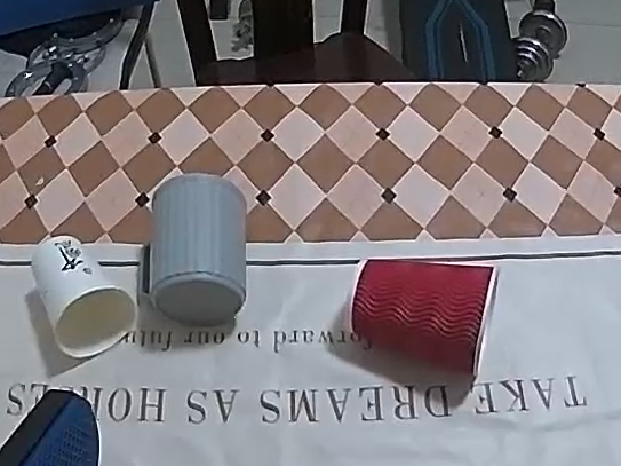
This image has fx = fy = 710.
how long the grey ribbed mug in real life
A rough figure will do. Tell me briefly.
About 11cm.
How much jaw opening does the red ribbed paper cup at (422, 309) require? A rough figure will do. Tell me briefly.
About 9cm, judging by the image.
